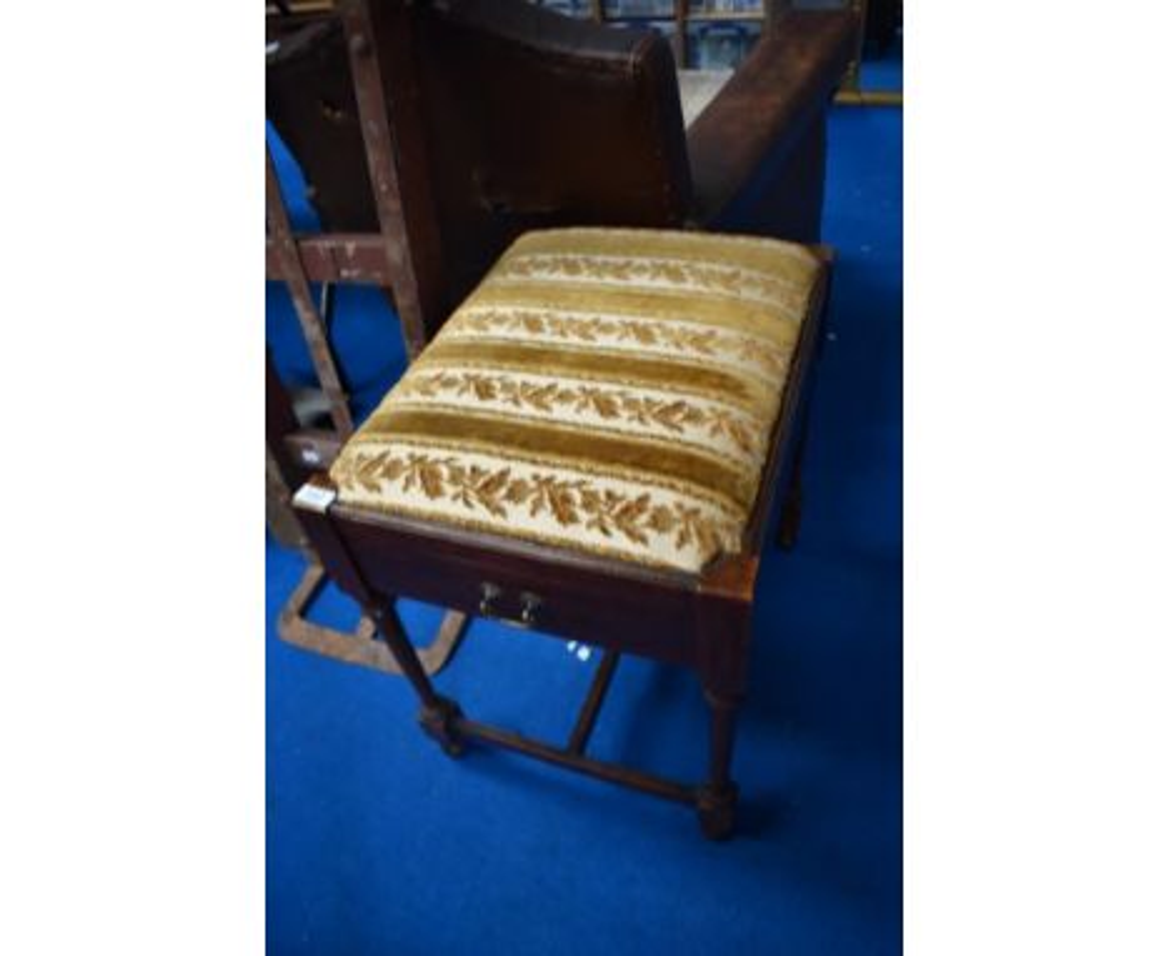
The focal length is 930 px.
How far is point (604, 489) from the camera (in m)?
0.720
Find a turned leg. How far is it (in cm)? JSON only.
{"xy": [419, 681], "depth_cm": 104.8}
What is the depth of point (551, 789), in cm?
113.7
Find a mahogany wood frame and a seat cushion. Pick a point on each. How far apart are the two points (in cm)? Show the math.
Mahogany wood frame: pixel (579, 606), depth ≈ 76.1 cm
Seat cushion: pixel (596, 394), depth ≈ 78.4 cm
Gap across the image ≈ 17.7 cm
Depth gap = 78.4 − 76.1 = 2.3 cm
Total distance = √(gap across the image² + depth gap²) = √(17.7² + 2.3²) = 17.8 cm
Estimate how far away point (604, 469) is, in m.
0.729
